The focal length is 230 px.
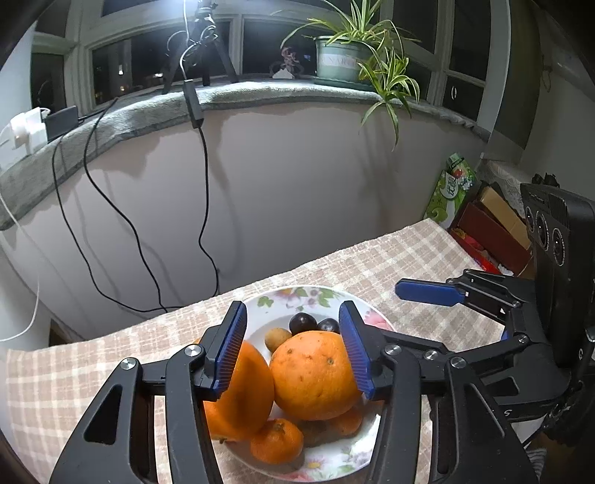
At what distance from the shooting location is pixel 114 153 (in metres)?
0.223

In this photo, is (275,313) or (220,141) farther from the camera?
(220,141)

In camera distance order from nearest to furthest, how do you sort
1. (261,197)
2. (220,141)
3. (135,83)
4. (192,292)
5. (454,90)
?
(220,141)
(261,197)
(192,292)
(135,83)
(454,90)

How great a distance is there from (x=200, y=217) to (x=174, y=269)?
0.127 m

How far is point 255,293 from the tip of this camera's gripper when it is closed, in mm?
130

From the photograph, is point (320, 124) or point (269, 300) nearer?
point (269, 300)

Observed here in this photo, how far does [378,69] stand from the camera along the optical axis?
0.248 metres

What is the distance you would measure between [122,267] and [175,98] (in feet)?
1.009

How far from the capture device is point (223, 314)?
0.229 m

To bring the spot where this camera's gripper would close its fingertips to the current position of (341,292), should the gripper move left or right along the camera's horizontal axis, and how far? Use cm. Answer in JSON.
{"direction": "right", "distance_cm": 4.8}

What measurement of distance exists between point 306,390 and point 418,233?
0.325m

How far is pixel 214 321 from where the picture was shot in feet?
0.726

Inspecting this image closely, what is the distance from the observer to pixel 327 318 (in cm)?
21.4

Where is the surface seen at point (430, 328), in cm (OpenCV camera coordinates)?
(16.4, 9.6, 22.5)

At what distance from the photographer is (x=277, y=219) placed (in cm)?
45.6

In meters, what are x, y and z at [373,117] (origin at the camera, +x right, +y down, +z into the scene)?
(0.161, -0.261, 0.388)

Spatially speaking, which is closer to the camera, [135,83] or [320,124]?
[320,124]

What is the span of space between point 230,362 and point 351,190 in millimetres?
482

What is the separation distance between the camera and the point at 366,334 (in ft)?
0.286

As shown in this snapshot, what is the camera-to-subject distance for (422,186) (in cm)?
63.9

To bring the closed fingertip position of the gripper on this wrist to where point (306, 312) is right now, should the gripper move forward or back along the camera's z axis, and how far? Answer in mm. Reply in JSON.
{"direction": "forward", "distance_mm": 85}

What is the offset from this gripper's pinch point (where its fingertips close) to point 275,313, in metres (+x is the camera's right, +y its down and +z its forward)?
(-0.017, 0.027, 0.079)

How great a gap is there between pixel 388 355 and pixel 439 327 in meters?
0.218

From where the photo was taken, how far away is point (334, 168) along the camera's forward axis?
436 millimetres

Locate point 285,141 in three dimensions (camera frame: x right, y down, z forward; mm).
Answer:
(-14, -174, 349)

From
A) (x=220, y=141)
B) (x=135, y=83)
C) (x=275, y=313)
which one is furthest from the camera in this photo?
(x=135, y=83)

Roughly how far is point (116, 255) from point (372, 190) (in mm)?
579
